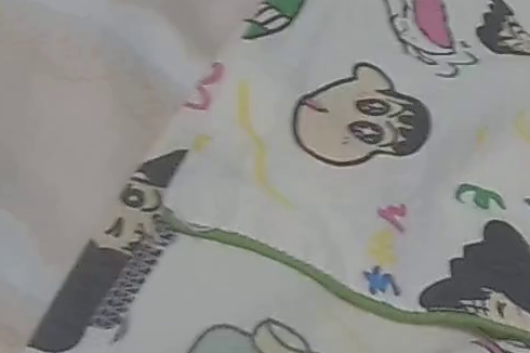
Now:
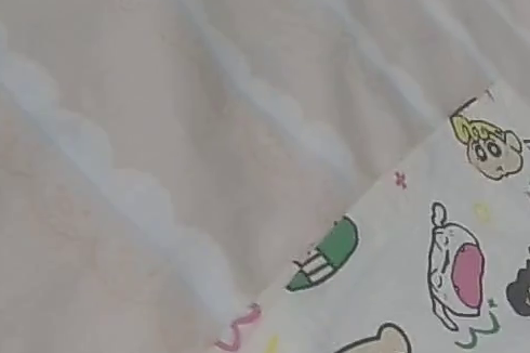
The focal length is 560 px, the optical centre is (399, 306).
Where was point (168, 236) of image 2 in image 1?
[109, 21]
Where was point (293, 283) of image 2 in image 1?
[249, 33]
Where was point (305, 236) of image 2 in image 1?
out of view
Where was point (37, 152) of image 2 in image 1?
out of view
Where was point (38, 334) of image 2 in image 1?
out of view
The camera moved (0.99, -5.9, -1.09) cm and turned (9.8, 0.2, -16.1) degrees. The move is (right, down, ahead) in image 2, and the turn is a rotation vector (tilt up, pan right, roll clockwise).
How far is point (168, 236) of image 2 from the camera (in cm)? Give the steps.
In image 1: (109, 21)
Lens distortion: too large to triangulate
Depth by eye ~ 17.2 cm
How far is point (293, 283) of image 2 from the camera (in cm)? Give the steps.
In image 1: (249, 33)
Lens distortion: too large to triangulate
Depth by eye ~ 18.7 cm
